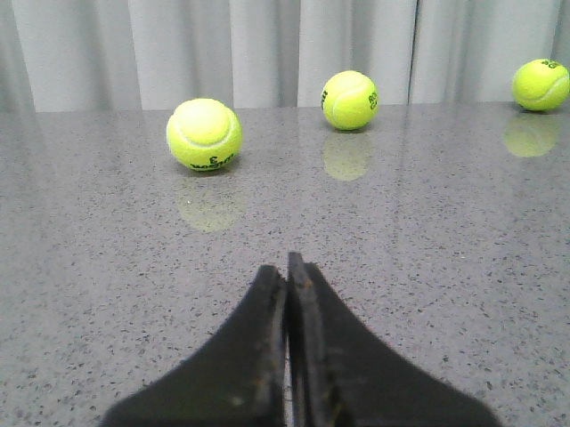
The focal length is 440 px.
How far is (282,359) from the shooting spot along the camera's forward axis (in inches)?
3.56

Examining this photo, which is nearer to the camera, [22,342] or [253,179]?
[22,342]

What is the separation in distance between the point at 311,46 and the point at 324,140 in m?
0.182

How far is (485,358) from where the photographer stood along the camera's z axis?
201 millimetres

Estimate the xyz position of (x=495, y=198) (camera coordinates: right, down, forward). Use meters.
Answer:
(0.168, 0.004, 0.352)

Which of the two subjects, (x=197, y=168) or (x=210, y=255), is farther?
(x=197, y=168)

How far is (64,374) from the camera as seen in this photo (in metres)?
0.202

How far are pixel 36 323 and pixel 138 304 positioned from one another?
5.2cm

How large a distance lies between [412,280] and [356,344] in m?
0.191

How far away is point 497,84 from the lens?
657 mm

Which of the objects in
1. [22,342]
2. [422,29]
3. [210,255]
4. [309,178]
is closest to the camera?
[22,342]

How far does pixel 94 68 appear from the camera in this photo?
64.6 centimetres

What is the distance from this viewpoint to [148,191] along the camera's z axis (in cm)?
39.2

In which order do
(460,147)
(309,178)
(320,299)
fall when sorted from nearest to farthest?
(320,299)
(309,178)
(460,147)

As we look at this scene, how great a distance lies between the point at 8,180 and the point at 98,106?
0.880 ft

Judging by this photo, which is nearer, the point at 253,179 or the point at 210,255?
the point at 210,255

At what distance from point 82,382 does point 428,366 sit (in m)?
0.156

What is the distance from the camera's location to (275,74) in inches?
25.34

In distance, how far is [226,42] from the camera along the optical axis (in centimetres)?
62.4

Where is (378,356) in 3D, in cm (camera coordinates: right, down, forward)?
(1.6, 2.7, 7.4)

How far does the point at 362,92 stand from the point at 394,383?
1.533ft

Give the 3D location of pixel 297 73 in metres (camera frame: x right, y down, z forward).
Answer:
(0.016, -0.177, 0.644)

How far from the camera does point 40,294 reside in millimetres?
258
